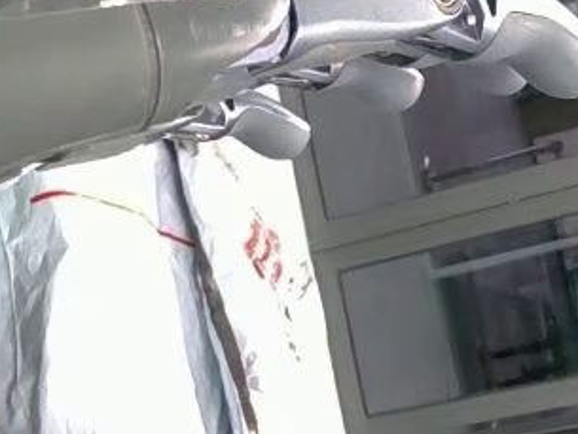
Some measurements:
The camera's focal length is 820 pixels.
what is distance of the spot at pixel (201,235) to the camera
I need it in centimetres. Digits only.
54.4
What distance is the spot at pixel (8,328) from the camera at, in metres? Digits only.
0.444
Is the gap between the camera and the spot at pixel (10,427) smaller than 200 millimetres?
No
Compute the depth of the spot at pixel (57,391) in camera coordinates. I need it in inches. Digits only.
16.7
